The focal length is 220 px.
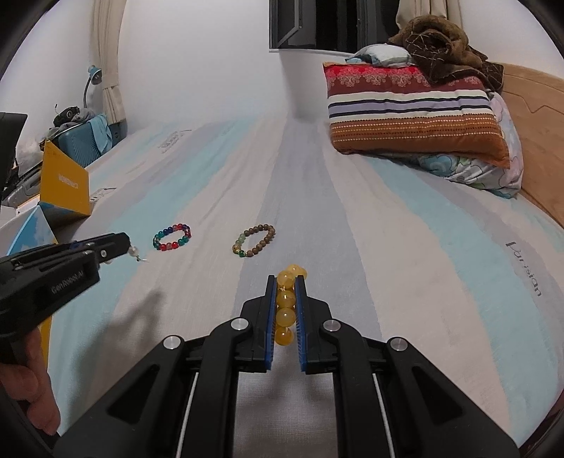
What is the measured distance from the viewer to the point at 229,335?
0.07m

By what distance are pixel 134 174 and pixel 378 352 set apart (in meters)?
0.79

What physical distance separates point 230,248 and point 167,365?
24.5cm

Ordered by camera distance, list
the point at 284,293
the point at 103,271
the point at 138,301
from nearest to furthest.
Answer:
1. the point at 284,293
2. the point at 138,301
3. the point at 103,271

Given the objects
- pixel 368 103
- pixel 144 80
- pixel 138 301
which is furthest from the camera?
pixel 144 80

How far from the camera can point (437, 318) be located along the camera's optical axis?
0.19m

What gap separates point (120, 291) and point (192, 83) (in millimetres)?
1190

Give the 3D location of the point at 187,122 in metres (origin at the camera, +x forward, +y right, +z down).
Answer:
(1.046, -0.579, -0.624)

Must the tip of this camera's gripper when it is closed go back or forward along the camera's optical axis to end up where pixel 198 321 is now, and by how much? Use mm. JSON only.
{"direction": "forward", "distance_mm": 66}

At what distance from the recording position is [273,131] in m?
0.87

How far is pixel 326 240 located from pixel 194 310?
19.7 cm

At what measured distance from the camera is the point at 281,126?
0.92 meters

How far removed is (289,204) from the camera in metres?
0.40

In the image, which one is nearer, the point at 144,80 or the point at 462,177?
the point at 462,177

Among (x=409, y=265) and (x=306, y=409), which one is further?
(x=409, y=265)

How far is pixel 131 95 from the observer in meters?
0.90

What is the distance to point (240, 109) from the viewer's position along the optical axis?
40.52 inches

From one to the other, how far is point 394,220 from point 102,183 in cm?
87.6

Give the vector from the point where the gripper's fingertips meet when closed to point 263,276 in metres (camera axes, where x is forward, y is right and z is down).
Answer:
(0.120, -0.030, 0.018)

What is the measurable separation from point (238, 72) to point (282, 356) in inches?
48.61

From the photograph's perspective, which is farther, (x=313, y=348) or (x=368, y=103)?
(x=368, y=103)

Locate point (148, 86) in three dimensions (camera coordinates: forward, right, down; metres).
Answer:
(0.891, -0.831, -0.861)

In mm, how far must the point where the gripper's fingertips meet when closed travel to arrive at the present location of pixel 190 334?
129

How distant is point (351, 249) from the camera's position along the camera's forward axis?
28.9 centimetres

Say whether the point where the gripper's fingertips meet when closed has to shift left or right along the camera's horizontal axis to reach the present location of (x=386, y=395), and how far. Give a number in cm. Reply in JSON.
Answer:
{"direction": "right", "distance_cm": 3.0}

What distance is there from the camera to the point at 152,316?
191 millimetres

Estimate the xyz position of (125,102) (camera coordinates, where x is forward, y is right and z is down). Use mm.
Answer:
(915, -1034, -817)
